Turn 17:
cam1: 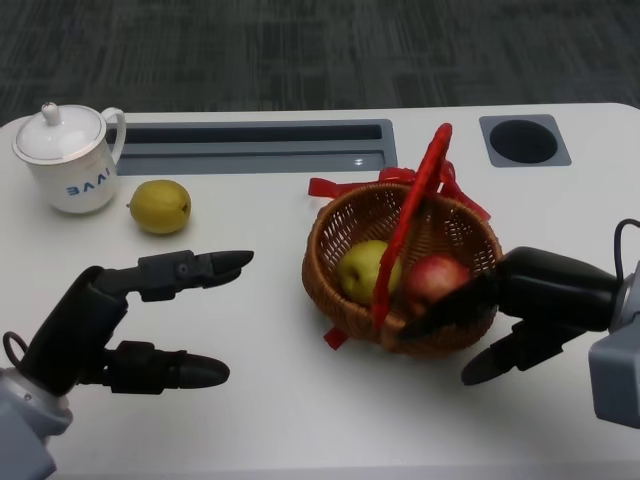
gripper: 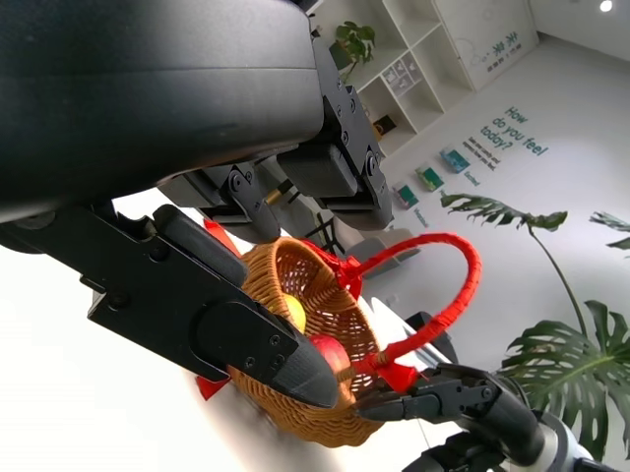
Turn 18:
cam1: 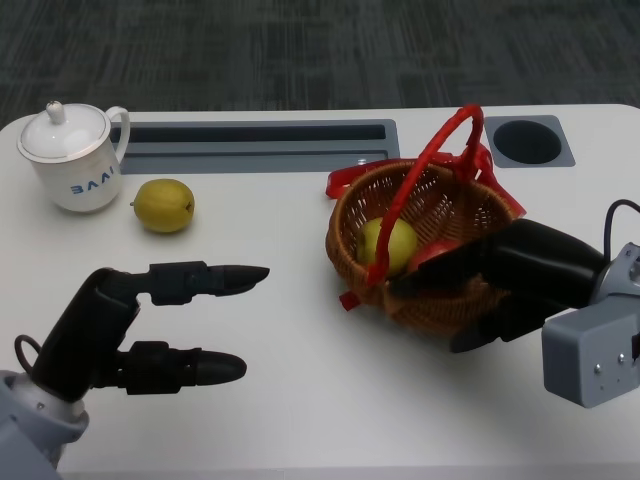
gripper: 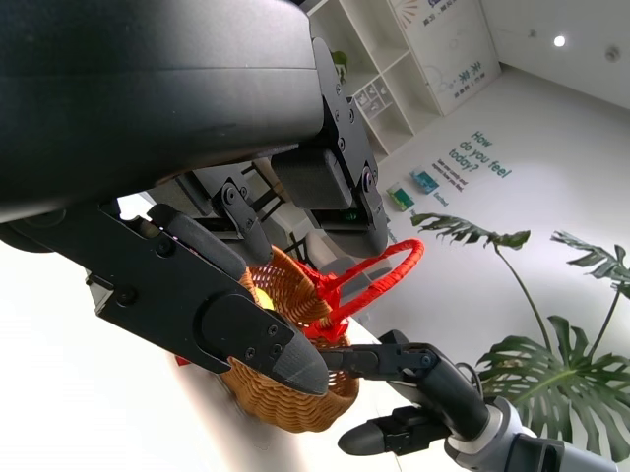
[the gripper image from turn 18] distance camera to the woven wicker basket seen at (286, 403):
31 cm
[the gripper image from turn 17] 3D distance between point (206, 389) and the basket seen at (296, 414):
7 cm
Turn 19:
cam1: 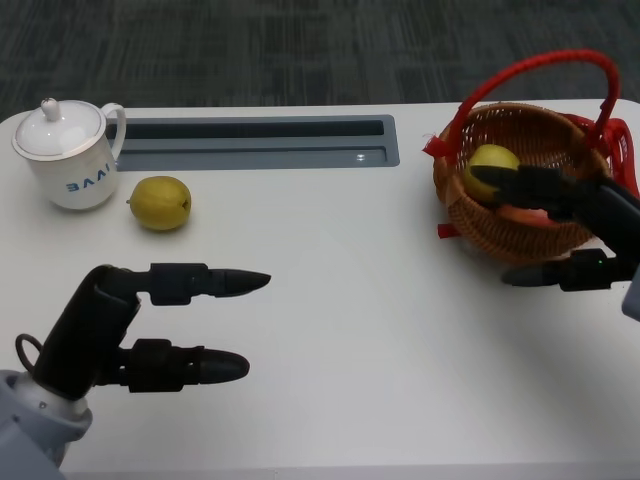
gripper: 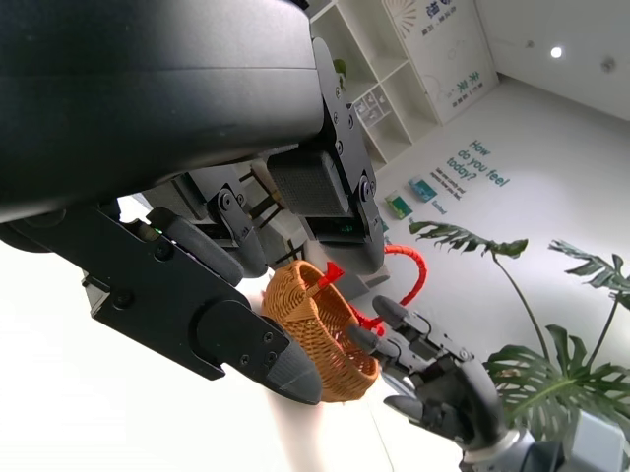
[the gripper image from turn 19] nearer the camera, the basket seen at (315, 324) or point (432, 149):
the basket seen at (315, 324)
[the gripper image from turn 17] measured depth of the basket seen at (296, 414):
29 cm
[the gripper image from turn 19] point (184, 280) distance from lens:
9 cm
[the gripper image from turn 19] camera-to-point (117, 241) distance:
8 cm
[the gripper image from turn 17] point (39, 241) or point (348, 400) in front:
point (39, 241)
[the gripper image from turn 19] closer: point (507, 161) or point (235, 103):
point (235, 103)
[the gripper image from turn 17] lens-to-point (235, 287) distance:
10 cm
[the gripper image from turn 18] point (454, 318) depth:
283 cm
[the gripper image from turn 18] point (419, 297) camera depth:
308 cm
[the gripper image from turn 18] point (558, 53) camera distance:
313 cm
